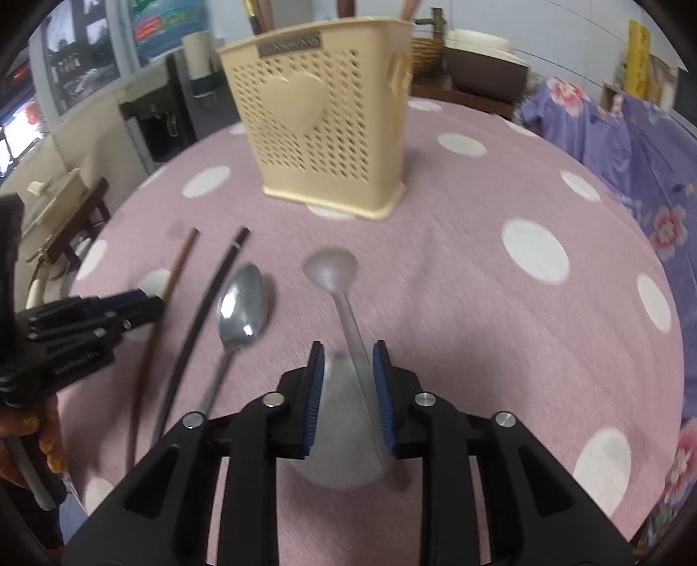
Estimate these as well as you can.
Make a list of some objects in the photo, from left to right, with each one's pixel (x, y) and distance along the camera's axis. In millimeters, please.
metal spoon: [242, 311]; 154 mm
cream plastic utensil basket: [322, 106]; 152 mm
metal spoon: [333, 270]; 186 mm

